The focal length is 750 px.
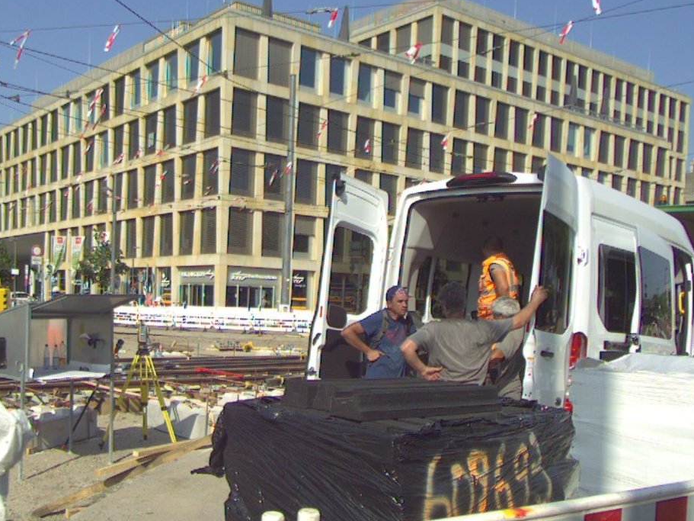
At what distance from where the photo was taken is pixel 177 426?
428 inches

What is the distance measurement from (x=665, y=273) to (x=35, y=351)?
7.65 meters

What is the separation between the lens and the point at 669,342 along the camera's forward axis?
946 cm

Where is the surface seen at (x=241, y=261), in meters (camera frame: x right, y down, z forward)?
(-7.19, -0.02, 50.43)

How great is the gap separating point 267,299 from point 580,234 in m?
36.5

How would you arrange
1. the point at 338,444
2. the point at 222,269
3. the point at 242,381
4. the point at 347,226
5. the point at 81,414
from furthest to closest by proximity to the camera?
1. the point at 222,269
2. the point at 242,381
3. the point at 81,414
4. the point at 347,226
5. the point at 338,444

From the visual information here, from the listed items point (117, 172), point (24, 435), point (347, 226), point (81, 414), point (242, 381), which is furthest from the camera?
point (117, 172)

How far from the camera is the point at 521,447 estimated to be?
8.24ft

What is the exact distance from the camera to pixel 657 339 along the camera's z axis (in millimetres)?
7865

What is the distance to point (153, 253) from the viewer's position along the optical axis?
5411 cm

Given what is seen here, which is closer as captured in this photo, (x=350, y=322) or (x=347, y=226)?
(x=350, y=322)

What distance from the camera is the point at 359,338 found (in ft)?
22.9

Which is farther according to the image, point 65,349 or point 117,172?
point 117,172

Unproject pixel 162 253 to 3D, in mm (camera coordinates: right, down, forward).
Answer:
(-13289, -561, 53172)

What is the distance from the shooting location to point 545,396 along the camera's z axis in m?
5.98

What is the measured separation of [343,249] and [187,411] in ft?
12.8

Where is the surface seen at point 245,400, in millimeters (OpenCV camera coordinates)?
(-1742, 2290, 12701)

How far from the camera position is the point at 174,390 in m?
12.0

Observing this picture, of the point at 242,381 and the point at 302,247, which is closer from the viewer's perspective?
the point at 242,381

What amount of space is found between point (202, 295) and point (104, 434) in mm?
32133

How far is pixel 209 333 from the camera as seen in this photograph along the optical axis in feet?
110

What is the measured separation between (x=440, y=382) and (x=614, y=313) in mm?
2366

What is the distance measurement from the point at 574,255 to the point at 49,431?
7046 millimetres
